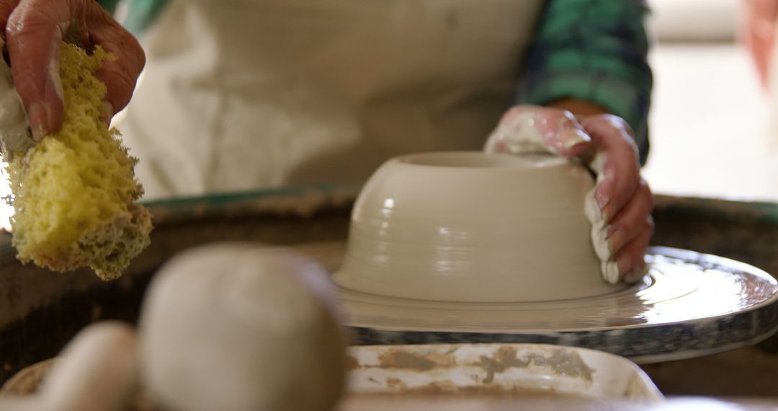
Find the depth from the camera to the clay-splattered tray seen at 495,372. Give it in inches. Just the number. 29.3
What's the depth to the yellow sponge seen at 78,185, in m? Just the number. 0.805
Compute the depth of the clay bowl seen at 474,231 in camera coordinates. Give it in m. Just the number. 0.996
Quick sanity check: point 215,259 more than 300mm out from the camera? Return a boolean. True
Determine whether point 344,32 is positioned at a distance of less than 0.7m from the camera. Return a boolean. False
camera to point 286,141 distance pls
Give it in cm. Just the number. 137.6
